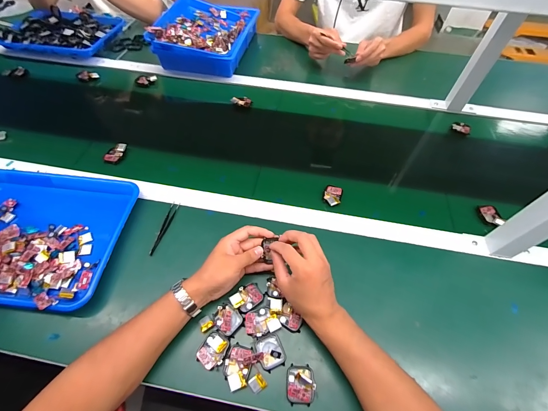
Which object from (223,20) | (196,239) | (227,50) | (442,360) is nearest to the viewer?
(442,360)

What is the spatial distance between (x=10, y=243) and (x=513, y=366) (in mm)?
827

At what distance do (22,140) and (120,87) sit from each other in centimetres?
43.3

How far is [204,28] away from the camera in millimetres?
856

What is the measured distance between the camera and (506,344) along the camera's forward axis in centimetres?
41.9

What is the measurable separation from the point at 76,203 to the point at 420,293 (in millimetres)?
648

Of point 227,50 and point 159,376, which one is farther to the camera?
point 227,50

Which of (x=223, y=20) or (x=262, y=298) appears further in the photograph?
(x=223, y=20)

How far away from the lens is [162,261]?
48.9 cm

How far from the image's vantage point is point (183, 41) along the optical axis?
75.2cm

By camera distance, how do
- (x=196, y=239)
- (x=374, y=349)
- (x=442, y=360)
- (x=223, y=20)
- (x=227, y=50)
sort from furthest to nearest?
(x=223, y=20) → (x=227, y=50) → (x=196, y=239) → (x=442, y=360) → (x=374, y=349)

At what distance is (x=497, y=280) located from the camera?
467 mm

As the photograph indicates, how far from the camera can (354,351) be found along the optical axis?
354mm

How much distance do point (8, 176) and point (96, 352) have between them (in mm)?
449

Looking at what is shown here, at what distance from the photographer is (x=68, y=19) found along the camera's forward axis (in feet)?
3.042

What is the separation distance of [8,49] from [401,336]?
1.283 m

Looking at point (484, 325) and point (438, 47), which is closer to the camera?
point (484, 325)

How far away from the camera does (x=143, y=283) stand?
46.5 centimetres

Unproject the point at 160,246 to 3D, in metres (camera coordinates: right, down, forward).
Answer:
(-0.207, 0.074, 0.498)

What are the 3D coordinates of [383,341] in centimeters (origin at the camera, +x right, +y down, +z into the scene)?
(16.9, 21.0, 42.2)

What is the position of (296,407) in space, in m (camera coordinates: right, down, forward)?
(0.030, 0.274, 0.371)

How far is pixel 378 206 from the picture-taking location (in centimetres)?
57.8

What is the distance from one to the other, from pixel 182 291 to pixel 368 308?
0.979 feet
